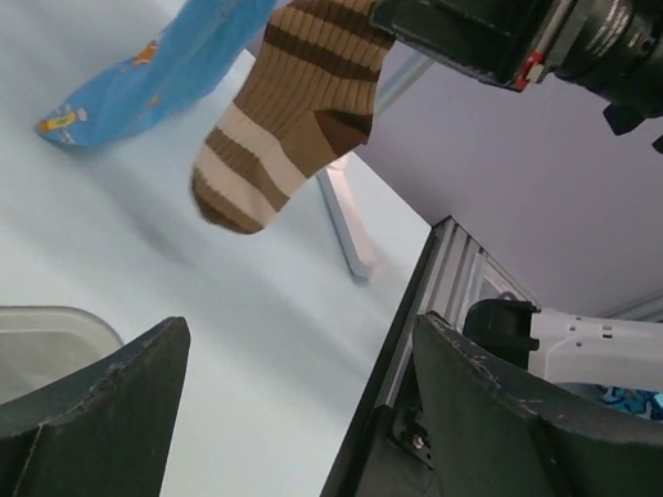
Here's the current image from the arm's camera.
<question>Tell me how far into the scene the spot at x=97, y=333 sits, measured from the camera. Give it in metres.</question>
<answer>approximately 0.308 metres</answer>
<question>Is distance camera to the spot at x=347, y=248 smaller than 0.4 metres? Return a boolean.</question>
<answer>false</answer>
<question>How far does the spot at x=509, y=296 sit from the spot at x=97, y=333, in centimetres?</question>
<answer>approximately 66.4 centimetres</answer>
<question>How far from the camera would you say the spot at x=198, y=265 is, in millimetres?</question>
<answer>approximately 486 millimetres</answer>
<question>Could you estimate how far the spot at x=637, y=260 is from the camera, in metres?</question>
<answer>approximately 0.740 metres</answer>
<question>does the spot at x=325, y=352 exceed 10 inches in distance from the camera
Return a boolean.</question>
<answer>true</answer>
